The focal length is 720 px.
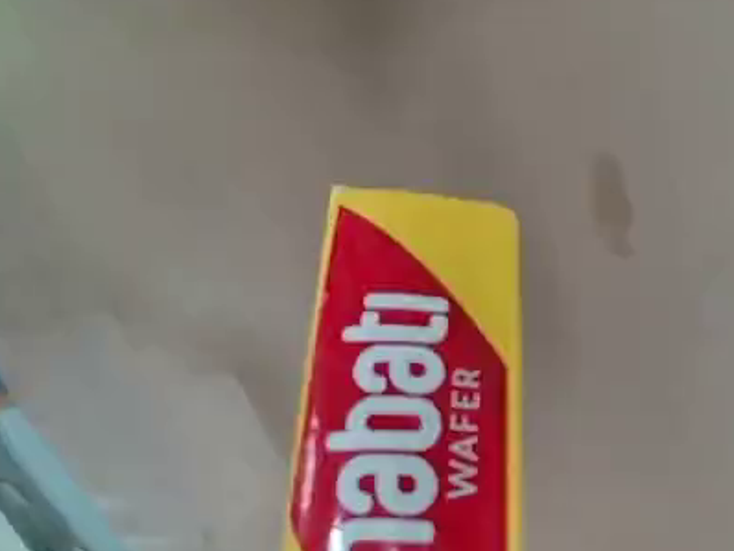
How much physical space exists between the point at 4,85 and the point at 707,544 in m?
0.69

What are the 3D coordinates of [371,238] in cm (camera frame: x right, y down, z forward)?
(0.1, -0.5, 10.8)

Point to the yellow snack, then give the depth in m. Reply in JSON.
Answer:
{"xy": [406, 457], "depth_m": 0.089}

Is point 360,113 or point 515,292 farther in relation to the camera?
point 360,113

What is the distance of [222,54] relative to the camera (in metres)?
0.52

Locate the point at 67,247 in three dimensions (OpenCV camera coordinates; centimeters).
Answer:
(-27.2, -2.4, 68.5)

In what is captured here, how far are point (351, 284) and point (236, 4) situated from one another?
1.436 feet

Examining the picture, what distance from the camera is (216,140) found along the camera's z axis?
0.56 metres

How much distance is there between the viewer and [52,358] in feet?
2.57

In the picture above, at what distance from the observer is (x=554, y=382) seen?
1.762 feet

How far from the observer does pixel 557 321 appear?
0.51m

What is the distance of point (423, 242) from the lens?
10.7 cm

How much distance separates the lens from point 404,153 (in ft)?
1.63

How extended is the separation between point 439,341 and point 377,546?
0.03m

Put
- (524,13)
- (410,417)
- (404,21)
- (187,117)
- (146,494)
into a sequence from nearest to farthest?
1. (410,417)
2. (524,13)
3. (404,21)
4. (187,117)
5. (146,494)

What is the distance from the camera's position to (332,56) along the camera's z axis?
484mm

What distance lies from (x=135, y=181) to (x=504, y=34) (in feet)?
1.08

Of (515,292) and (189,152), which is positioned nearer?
(515,292)
